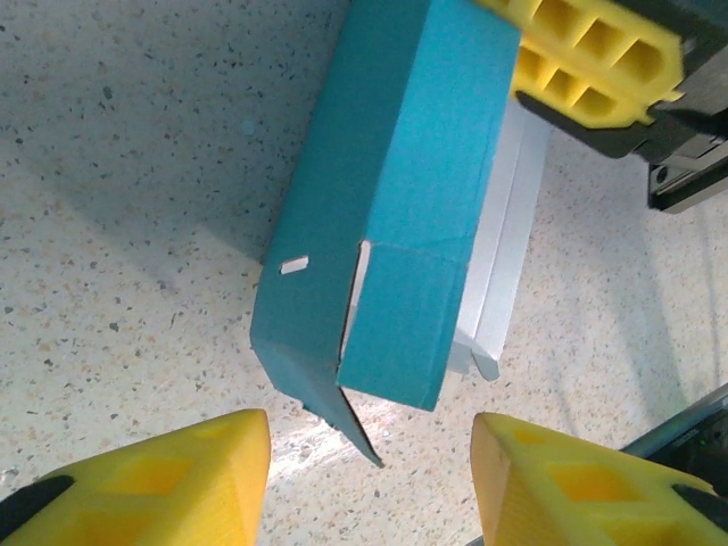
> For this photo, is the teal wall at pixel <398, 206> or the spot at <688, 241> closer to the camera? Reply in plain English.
Looks like the teal wall at pixel <398, 206>.
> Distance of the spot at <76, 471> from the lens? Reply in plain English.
I'd estimate 6.5 cm.
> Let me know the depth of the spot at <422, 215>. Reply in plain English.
It's 10.8 cm away.
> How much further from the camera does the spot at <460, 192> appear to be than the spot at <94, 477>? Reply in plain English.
by 4.7 cm
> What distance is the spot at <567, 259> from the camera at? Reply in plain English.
About 36.0 cm.
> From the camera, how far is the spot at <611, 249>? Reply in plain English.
Estimated at 39.1 cm.
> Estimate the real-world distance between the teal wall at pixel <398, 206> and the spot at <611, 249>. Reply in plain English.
Estimated: 35.3 cm.
